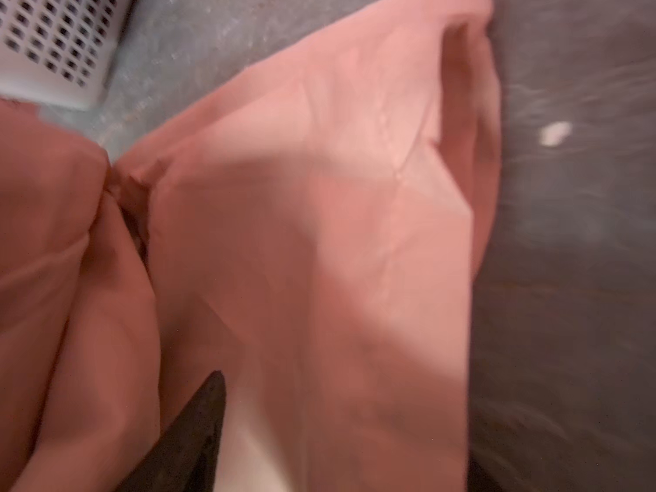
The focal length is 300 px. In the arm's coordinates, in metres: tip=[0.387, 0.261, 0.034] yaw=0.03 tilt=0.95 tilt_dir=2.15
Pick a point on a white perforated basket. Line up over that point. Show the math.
White perforated basket: pixel (28, 44)
Spot straight below the gripper: (332, 379)
Error right in the image ≈ -0.236 m
Error up in the image ≈ 0.228 m
Image right, in the arm's axes = (cos(yaw), sin(yaw)) = (cos(0.03), sin(0.03)) = (1.000, 0.030)
Image up, in the arm's axes = (-sin(yaw), cos(yaw)) = (-0.030, 1.000)
Move = error right × image right + error up × image up = -0.236 × (1.000, 0.030) + 0.228 × (-0.030, 1.000) = (-0.243, 0.221) m
Goal = tip + move = (0.387, 0.261) + (-0.243, 0.221) = (0.144, 0.482) m
Length of the move = √((-0.243)² + 0.221²) = 0.328 m
Lined up before the move (within 0.02 m)? 0.328 ≥ 0.02, so no
